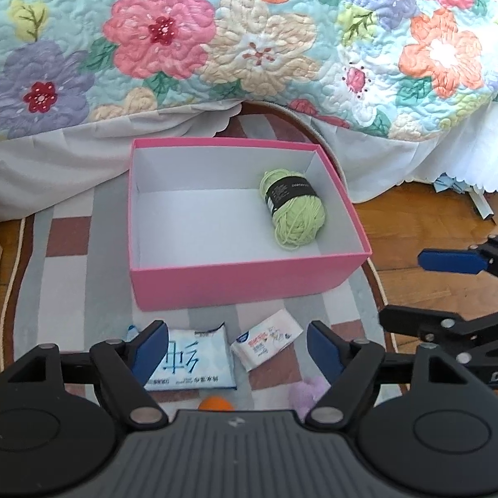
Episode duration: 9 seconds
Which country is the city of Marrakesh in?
Marrakesh is in Morocco.
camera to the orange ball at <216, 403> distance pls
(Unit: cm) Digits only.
30.2
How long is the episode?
9 seconds
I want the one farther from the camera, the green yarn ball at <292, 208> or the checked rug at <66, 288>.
green yarn ball
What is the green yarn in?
The pink box
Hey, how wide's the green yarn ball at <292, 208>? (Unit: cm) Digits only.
7.8
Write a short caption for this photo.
A black gripper faces a pink box on a checked rug beside a bed with a floral quilt.
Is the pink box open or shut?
The pink box is open at the top.
